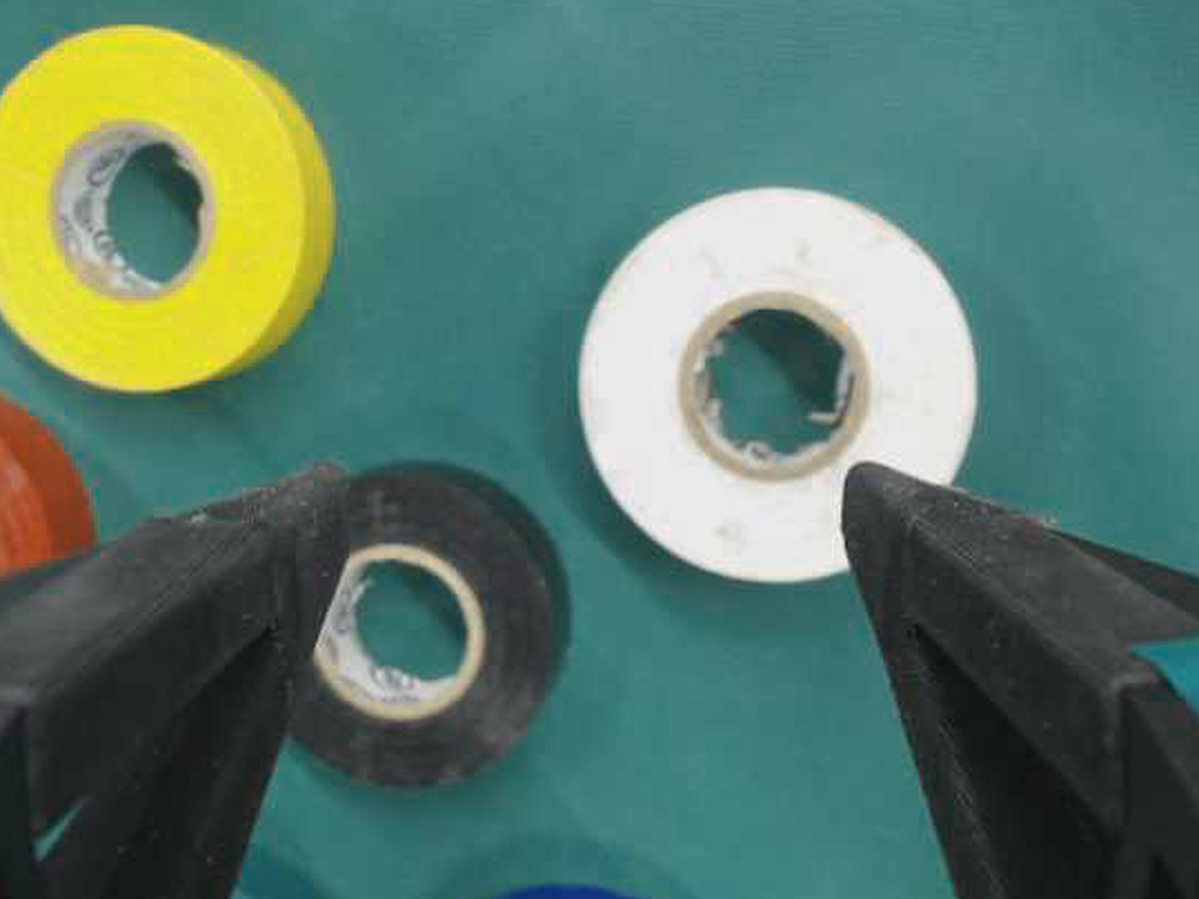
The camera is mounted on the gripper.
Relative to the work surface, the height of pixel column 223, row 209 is 2 cm.
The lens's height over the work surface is 29 cm.
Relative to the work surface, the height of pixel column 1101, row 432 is 0 cm.
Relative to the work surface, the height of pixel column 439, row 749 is 2 cm.
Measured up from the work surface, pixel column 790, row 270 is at 2 cm.
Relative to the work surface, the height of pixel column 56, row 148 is 2 cm.
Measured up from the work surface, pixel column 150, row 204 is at 0 cm.
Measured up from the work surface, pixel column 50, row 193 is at 2 cm.
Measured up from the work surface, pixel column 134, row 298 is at 2 cm.
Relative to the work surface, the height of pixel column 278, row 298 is 2 cm.
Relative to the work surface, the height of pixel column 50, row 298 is 2 cm.
